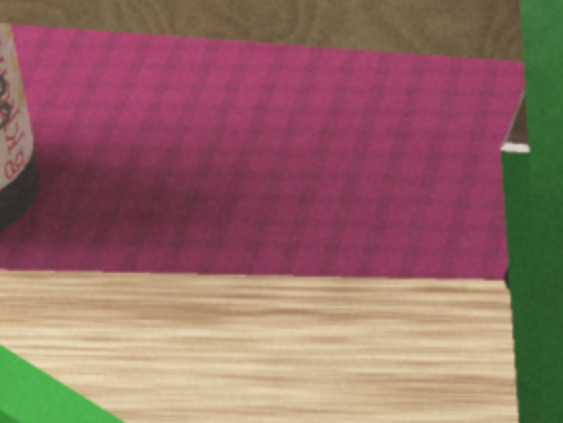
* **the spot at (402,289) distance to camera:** 75.5 centimeters.
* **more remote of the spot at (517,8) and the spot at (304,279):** The spot at (304,279).
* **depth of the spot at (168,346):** 74.6 centimeters.
